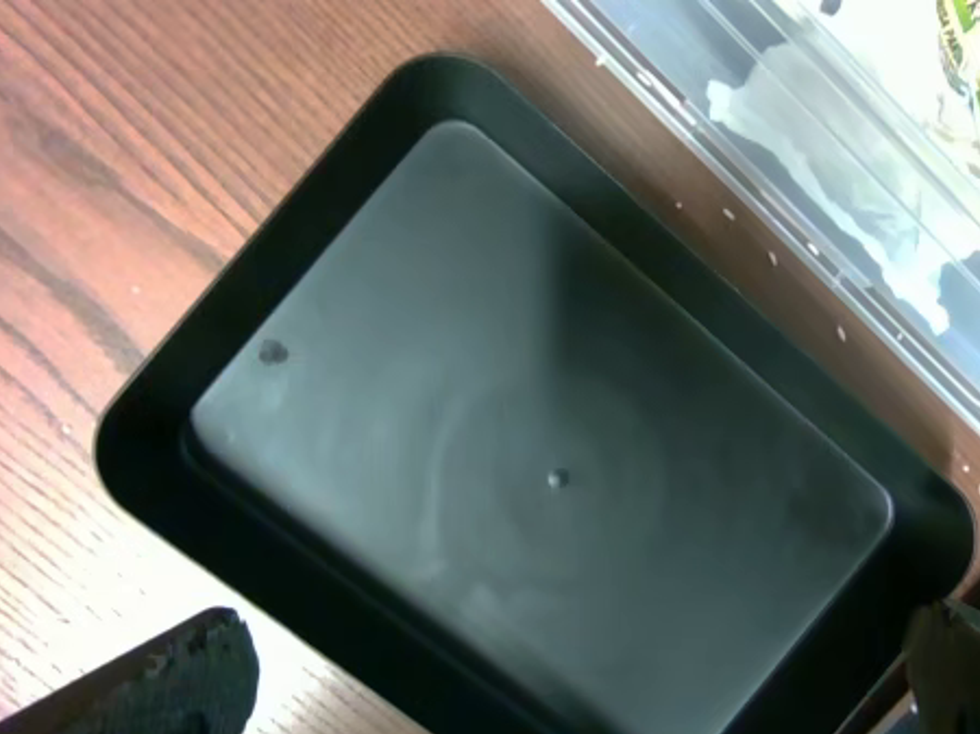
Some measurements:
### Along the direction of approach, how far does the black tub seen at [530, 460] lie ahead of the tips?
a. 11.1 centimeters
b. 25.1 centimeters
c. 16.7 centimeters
c

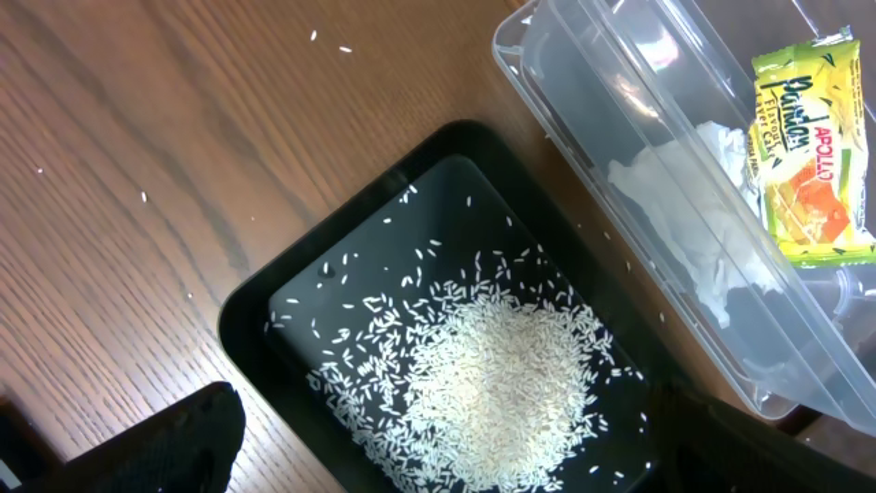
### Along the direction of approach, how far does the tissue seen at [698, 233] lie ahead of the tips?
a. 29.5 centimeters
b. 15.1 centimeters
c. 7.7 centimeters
b

